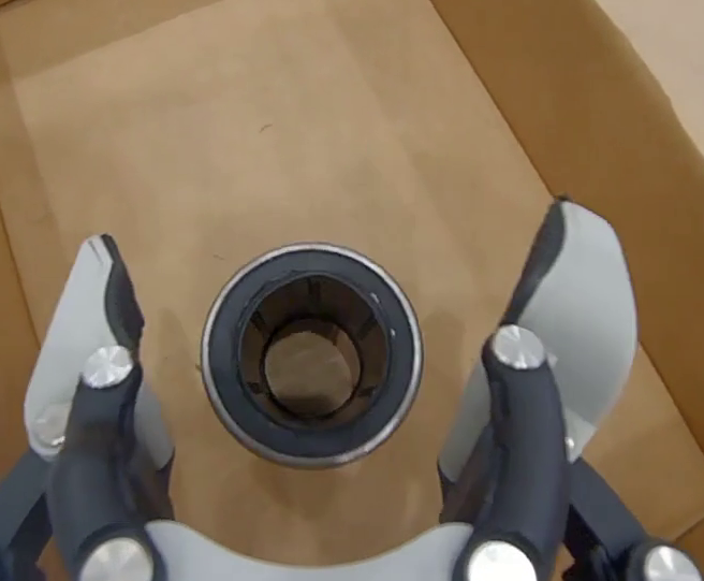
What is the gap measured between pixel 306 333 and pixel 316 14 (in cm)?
13.7

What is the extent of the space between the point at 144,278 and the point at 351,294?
0.098m

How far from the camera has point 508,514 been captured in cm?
7.0

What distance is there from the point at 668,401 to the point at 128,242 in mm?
207

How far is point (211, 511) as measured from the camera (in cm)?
17.7

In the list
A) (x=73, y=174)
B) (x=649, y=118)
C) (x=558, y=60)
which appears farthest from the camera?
(x=73, y=174)

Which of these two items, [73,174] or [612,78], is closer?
[612,78]

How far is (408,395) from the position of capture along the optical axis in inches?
4.68

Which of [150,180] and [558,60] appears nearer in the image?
[558,60]

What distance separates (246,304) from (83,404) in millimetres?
43

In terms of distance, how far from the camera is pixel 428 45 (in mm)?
210

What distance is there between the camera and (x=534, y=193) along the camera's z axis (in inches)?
7.90

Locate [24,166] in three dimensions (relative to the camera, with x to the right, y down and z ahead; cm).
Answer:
(-13.1, -4.8, 19.4)

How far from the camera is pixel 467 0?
19.2 centimetres

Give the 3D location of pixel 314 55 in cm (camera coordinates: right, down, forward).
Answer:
(-1.6, -10.0, 20.7)

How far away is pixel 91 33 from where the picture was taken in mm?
205

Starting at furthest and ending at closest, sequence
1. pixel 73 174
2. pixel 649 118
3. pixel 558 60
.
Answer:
pixel 73 174
pixel 558 60
pixel 649 118

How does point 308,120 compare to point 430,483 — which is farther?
point 308,120

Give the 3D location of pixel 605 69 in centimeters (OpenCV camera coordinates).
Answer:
(7.8, -6.8, 15.0)

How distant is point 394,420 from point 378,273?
0.110ft

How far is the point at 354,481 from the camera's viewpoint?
0.593ft

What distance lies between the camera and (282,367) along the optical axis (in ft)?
0.607

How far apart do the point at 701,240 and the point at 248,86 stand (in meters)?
0.171
